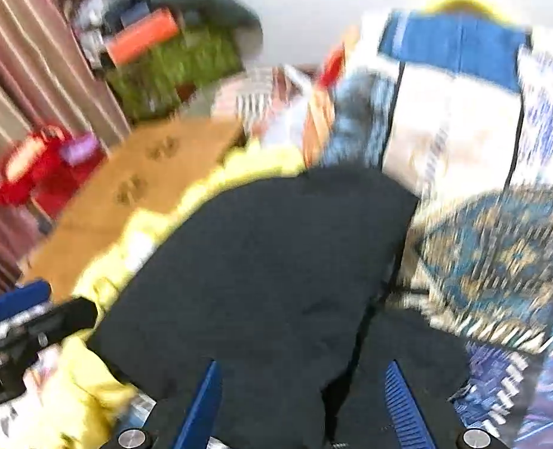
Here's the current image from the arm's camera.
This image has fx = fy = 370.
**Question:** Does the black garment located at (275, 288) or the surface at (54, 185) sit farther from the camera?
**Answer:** The surface at (54, 185) sits farther back.

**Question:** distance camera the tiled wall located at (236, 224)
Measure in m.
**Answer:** I don't see the tiled wall anywhere in the frame.

